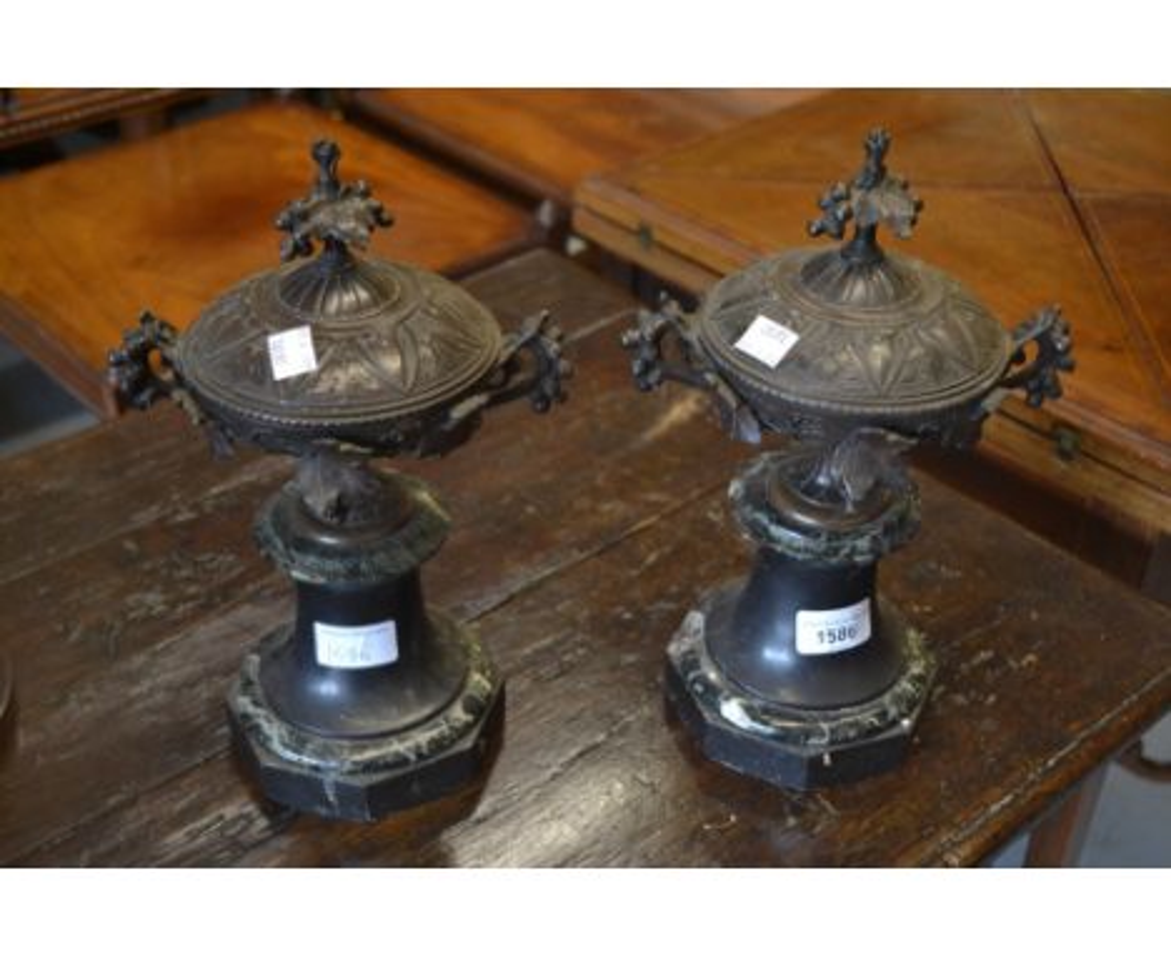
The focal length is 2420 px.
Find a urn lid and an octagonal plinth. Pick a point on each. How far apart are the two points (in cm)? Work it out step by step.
Urn lid: at (336, 331), depth ≈ 103.5 cm
Octagonal plinth: at (361, 654), depth ≈ 112.3 cm
Gap across the image ≈ 14.5 cm
Depth gap = 112.3 - 103.5 = 8.8 cm
Straight-line distance = √(gap across the image² + depth gap²) = √(14.5² + 8.8²) = 17.0 cm
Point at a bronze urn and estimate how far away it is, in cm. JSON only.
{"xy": [346, 516], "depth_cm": 110.0}
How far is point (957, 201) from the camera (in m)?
1.63
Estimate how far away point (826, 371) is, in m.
1.04
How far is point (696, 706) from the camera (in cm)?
117.0
